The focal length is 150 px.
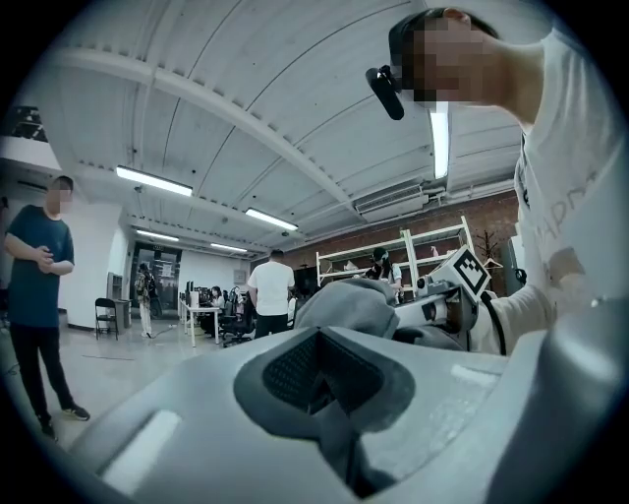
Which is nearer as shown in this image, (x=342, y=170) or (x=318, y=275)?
(x=342, y=170)

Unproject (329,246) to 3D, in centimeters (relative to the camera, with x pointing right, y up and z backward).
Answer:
(36.9, 19.6, -429.1)

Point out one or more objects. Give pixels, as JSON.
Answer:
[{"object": "garment", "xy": [344, 300]}]

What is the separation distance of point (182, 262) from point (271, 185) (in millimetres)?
4449

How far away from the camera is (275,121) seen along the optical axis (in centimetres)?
136.1

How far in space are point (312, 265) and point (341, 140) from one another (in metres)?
3.486

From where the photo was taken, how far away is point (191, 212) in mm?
2916

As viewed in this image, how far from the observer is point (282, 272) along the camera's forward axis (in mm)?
1839

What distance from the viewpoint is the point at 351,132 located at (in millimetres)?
1552

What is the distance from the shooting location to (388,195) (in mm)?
2551

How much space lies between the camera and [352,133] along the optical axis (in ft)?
5.129

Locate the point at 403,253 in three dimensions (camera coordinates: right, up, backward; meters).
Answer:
(1.872, -0.003, -2.953)

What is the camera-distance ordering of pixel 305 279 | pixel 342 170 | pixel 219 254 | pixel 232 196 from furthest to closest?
pixel 219 254 > pixel 305 279 > pixel 232 196 > pixel 342 170

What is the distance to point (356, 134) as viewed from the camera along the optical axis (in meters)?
1.576

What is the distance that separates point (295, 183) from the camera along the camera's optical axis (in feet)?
8.234

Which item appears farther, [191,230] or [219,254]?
[219,254]

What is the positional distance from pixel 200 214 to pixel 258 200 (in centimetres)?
172.3

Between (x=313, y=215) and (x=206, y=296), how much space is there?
9.641ft
